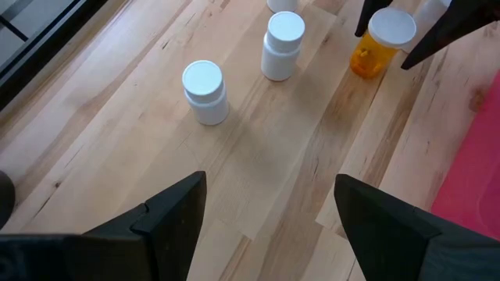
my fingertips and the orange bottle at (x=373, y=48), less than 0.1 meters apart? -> no
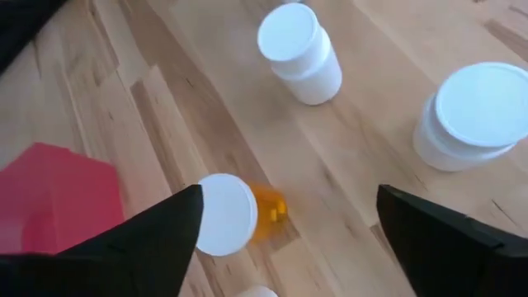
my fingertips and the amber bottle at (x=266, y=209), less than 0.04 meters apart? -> no
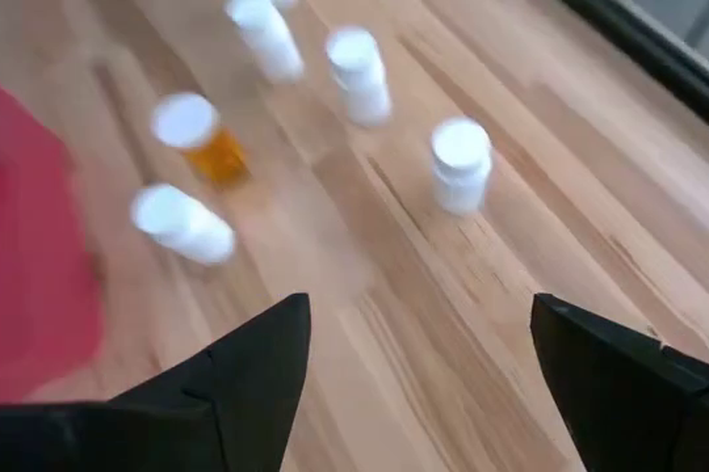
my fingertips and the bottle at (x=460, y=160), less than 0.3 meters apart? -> yes
